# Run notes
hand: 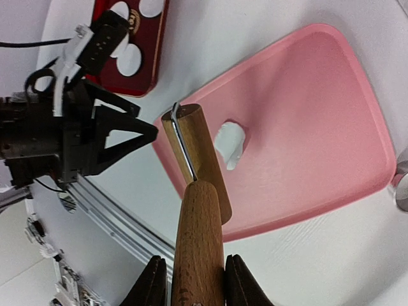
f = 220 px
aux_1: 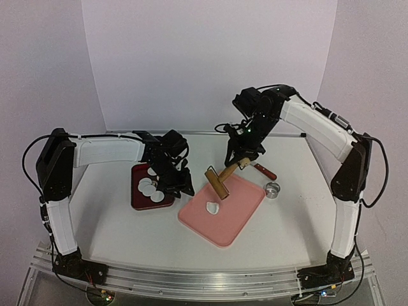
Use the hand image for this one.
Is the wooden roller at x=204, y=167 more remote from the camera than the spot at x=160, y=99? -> no
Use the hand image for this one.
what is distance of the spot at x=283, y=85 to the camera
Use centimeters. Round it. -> 25
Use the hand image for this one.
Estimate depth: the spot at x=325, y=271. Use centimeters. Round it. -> 28
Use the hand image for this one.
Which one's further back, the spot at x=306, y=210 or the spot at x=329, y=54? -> spot at x=306, y=210
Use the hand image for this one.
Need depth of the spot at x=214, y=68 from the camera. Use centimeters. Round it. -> 28
